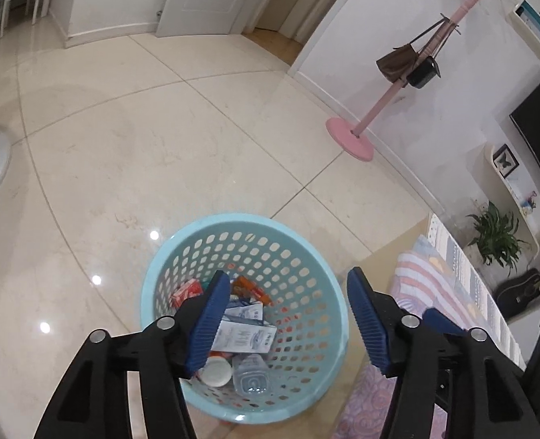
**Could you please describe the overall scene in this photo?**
A two-fingered gripper is held over a round perforated basket containing several small items, in a room with a shiny tiled floor. A stand with bags hanging from it is by the wall, and a leafy plant is visible on the right.

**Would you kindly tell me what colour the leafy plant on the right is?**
The leafy plant is green.

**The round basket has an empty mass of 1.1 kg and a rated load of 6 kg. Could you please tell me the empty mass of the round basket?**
1.1 kg

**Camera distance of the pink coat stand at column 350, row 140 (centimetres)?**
137.9 centimeters

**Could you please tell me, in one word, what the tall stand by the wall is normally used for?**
Hanging

